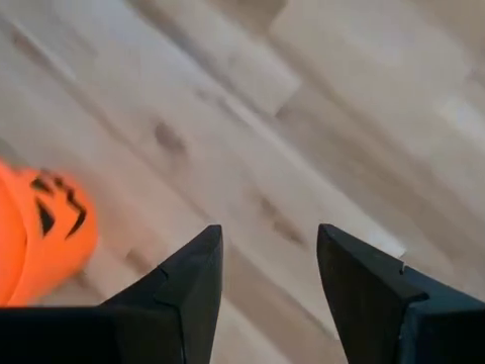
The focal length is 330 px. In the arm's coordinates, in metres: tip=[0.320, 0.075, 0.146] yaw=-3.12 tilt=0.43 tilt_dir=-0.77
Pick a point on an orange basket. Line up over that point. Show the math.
Orange basket: pixel (29, 206)
Where the gripper would land: (318, 195)
Offset right in the picture ≈ -0.191 m
Offset up in the picture ≈ -0.006 m
Picture right, in the arm's axes = (cos(yaw), sin(yaw)) = (cos(-3.12), sin(-3.12)) = (-1.000, -0.022)
Picture up, in the arm's axes = (-sin(yaw), cos(yaw)) = (0.022, -1.000)
Move = offset right · picture right + offset up · picture up = -0.191 · (-1.000, -0.022) + (-0.006) · (0.022, -1.000) = (0.191, 0.010) m
Target = tip + move = (0.320, 0.075) + (0.191, 0.010) = (0.511, 0.085) m
Distance to move = √(0.191² + 0.010²) = 0.191 m
Lined up already (within 0.02 m)? 0.191 ≥ 0.02, so no
